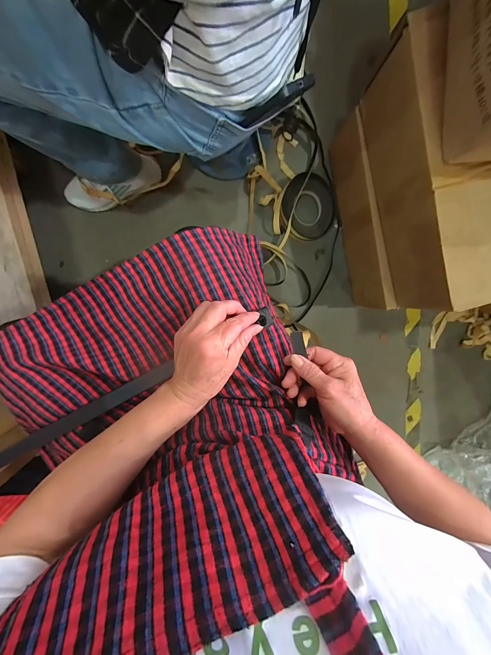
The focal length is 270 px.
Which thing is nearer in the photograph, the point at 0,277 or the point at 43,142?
the point at 43,142

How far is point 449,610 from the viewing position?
140 mm

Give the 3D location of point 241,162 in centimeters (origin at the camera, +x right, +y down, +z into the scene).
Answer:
(-1.2, -42.8, 68.8)

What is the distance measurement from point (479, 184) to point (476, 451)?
830mm

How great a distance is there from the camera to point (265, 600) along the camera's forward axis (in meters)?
0.14

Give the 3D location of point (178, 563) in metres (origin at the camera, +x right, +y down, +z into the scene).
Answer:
(-0.039, 0.137, 0.154)

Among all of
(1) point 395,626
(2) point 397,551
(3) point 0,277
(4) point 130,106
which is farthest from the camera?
(3) point 0,277

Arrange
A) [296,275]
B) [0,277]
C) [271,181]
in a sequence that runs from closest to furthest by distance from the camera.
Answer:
1. [0,277]
2. [271,181]
3. [296,275]

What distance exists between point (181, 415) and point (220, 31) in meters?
0.35

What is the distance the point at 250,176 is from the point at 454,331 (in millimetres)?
747

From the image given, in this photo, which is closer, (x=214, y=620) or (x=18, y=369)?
(x=214, y=620)

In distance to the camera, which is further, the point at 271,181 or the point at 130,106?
the point at 271,181

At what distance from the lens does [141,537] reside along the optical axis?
0.571 feet

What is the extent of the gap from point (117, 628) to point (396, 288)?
0.66m

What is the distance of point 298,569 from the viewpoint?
143 millimetres

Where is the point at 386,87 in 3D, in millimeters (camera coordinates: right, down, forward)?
(240, -410, 453)

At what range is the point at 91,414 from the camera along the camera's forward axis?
34.5cm

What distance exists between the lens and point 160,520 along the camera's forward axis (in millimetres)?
185

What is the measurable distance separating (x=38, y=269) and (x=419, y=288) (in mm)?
851

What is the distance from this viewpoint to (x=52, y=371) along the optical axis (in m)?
0.34

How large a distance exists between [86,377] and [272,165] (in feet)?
2.21

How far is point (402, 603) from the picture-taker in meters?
0.14

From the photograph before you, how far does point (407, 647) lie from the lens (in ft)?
0.40
